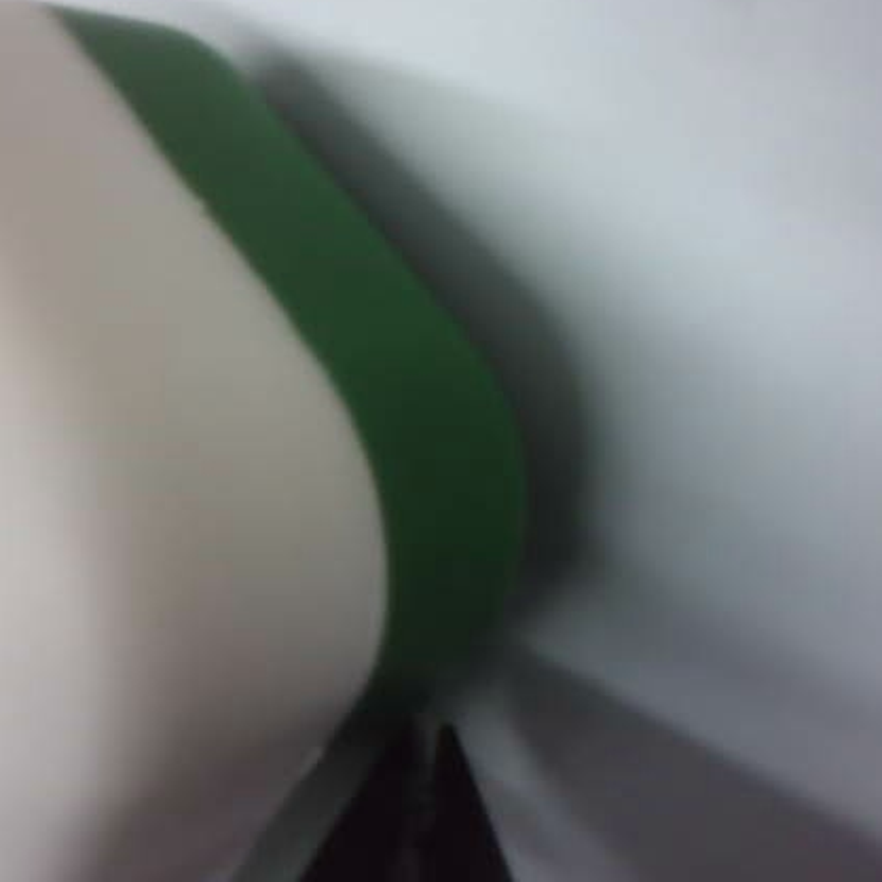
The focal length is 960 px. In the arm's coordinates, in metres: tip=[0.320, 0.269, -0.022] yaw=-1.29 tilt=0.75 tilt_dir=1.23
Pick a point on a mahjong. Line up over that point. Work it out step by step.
Mahjong: pixel (102, 417)
Where the gripper would land: (549, 671)
Offset right in the picture ≈ -0.007 m
Offset up in the picture ≈ 0.036 m
Picture right, in the arm's axes = (cos(yaw), sin(yaw)) = (cos(-1.29), sin(-1.29)) = (0.277, -0.961)
Picture up, in the arm's axes = (-sin(yaw), cos(yaw)) = (0.961, 0.277)
Move = offset right × picture right + offset up × picture up = -0.007 × (0.277, -0.961) + 0.036 × (0.961, 0.277) = (0.033, 0.017) m
Target = tip + move = (0.320, 0.269) + (0.033, 0.017) = (0.353, 0.286) m
Length of the move = √(0.033² + 0.017²) = 0.037 m
Lined up already (within 0.02 m)? 0.037 ≥ 0.02, so no
